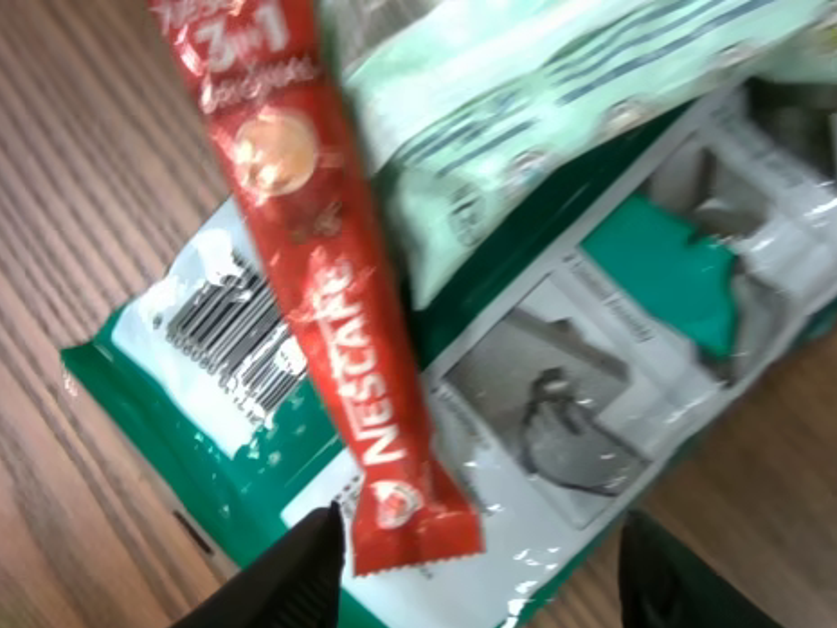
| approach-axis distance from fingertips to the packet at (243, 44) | 5.5 centimeters. |
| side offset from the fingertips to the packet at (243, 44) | 4.7 centimeters left. |
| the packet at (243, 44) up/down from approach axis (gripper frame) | 7.4 centimeters up. |
